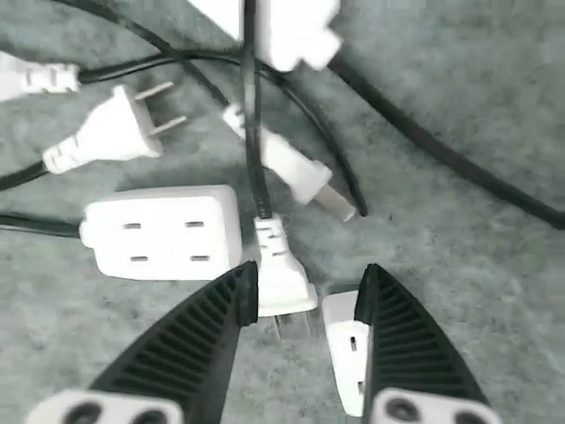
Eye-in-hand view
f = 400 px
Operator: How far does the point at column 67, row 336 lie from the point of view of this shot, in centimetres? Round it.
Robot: 17 cm
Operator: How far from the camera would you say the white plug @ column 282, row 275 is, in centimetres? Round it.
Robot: 16 cm
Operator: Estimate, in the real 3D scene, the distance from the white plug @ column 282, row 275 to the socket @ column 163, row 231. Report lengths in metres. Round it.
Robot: 0.05 m
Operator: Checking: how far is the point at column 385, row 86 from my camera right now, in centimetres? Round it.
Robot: 14 cm
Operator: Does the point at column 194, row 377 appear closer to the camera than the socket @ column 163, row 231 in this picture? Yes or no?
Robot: Yes
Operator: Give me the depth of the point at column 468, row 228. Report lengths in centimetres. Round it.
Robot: 16 cm
